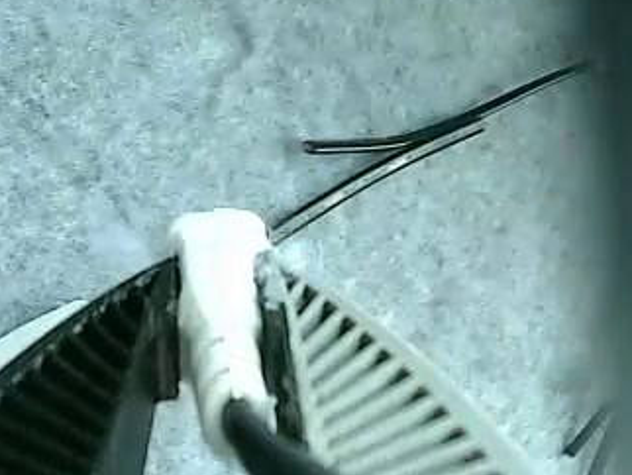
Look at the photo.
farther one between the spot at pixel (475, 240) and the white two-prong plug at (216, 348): the spot at pixel (475, 240)
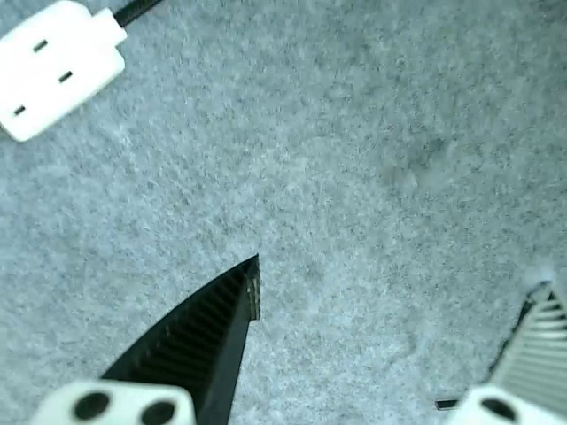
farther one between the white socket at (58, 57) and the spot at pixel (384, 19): the spot at pixel (384, 19)
